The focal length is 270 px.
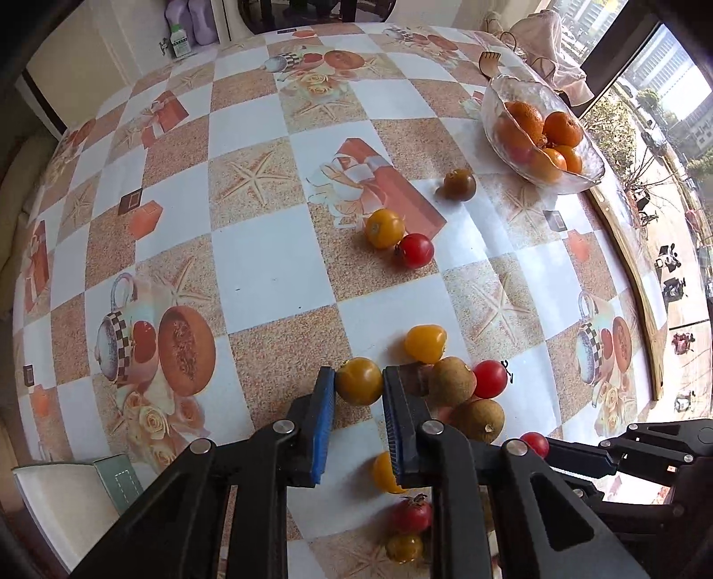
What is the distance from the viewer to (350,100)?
0.607 feet

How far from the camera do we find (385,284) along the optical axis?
0.15m

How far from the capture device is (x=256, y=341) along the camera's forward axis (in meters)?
0.14

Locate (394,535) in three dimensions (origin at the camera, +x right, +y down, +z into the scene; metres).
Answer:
(0.021, 0.136, 0.119)

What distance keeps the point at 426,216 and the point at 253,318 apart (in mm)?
122

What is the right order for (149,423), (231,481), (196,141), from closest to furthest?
(231,481) → (149,423) → (196,141)

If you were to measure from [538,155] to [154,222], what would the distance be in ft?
0.91

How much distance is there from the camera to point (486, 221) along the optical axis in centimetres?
17.1

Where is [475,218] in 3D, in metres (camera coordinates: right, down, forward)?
(0.080, -0.058, 0.170)

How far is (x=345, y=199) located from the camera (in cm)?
16.4

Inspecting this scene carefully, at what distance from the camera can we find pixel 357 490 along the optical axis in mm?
128

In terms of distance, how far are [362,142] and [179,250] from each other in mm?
147

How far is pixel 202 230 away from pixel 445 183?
16.1 centimetres

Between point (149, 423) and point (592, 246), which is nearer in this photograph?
point (149, 423)

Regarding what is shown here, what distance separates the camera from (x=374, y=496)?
0.420 ft

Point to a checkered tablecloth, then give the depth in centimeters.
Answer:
(267,267), 15.0 centimeters

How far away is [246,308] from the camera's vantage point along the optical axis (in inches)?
5.67

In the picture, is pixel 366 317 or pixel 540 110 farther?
pixel 540 110
